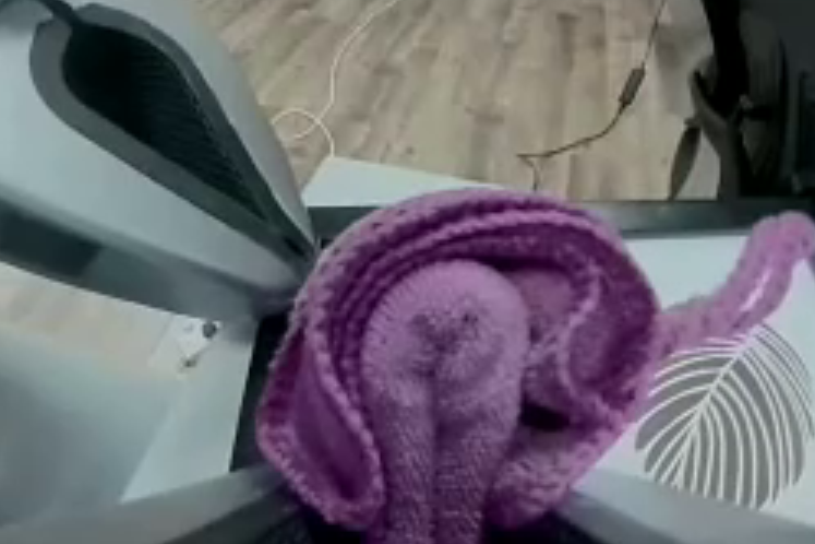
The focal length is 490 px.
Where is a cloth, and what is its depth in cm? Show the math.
Pixel: (456, 365)
Edges: (344, 233), (593, 461)
Size in pixels = sqrt((593 - 344)**2 + (461 - 233)**2) = 338 px
Real size ~ 6.0 cm
Depth = focal length * real size / size in pixels = 490 * 6.0 / 338 = 8.7 cm
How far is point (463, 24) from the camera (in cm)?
189.1
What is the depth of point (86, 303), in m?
1.077
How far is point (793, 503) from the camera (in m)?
0.104
